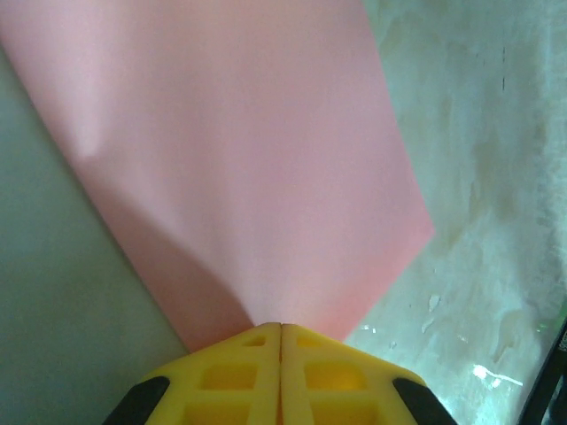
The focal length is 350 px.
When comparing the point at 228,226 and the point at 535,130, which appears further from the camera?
the point at 535,130

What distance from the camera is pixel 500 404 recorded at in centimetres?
21.3

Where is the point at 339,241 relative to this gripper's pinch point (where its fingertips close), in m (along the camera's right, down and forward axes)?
(0.019, -0.026, 0.015)

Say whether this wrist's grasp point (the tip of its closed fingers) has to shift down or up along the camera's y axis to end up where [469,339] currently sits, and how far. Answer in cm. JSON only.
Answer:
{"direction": "down", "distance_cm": 2.9}

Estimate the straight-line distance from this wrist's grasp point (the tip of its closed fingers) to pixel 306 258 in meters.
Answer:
0.024

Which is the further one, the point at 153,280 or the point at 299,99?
the point at 299,99

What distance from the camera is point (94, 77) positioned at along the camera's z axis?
6.4 cm

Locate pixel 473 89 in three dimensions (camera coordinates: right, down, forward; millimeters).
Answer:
(90, -58, 158)

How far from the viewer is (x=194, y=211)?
3.09 inches

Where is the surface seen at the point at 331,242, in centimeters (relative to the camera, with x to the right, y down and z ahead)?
(1.7, 0.8, 10.7)

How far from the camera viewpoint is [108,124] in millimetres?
66

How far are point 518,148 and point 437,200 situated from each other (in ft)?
0.315

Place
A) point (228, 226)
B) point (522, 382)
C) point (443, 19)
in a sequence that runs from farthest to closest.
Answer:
point (522, 382) > point (443, 19) > point (228, 226)

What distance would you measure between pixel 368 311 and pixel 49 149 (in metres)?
0.104

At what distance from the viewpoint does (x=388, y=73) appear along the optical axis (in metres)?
0.118

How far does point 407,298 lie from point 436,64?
94 millimetres

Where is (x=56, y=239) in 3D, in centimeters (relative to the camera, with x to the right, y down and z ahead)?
(-4.0, 0.4, 6.2)

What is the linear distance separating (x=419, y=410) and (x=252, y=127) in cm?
6.8

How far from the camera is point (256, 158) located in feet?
0.287

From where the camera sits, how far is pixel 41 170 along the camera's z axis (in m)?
0.060

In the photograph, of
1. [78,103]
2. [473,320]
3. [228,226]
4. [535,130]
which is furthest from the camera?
[535,130]

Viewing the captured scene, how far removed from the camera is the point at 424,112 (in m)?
0.134

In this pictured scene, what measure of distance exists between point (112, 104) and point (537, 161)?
251 mm

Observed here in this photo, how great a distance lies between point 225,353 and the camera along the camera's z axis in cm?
7.4

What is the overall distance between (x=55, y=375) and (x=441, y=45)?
6.42 inches

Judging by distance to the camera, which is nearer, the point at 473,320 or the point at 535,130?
the point at 473,320

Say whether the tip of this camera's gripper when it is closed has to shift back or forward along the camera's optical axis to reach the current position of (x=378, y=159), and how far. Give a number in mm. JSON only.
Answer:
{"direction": "forward", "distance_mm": 24}
